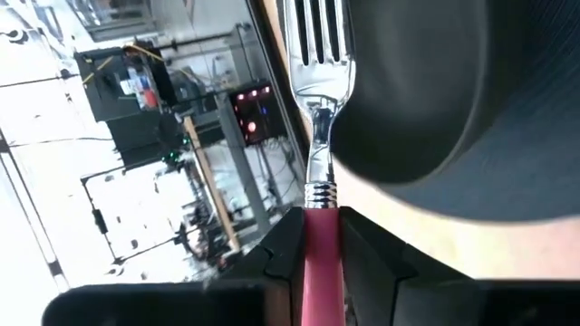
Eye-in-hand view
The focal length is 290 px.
Q: Compute the lateral displacement of the fork @ <317, 18> from the center of the fingertips. Use metres.
A: Around 0.001 meters to the left.
Q: Is the pink handle @ <323, 297> within a radius of 0.012 meters around the gripper fingertips? (yes/no)
A: No.
Q: How far is the fork @ <317, 18> beyond where the jaws currently end, along the gripper axis, in metres?
A: Roughly 0.024 meters ahead of the tips.
